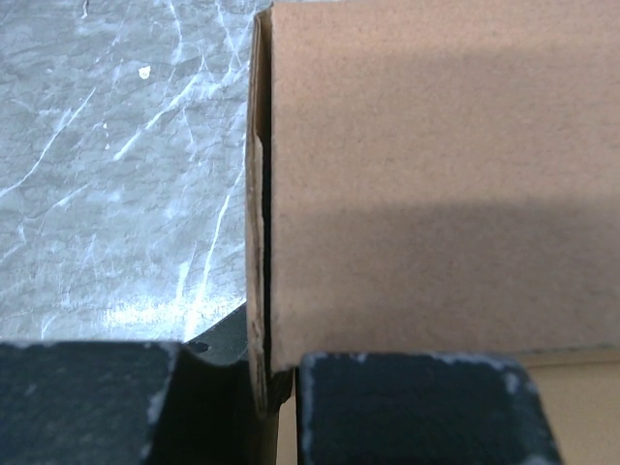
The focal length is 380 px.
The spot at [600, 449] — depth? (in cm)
Maybe 20.2cm.
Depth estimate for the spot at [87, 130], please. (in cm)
About 24.8cm from the camera.
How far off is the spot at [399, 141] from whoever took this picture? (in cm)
I'd estimate 7.3cm.
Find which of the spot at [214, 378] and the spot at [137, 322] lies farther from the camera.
The spot at [137, 322] lies farther out.
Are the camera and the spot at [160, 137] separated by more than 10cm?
yes
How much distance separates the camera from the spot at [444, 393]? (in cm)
3.2cm or so.
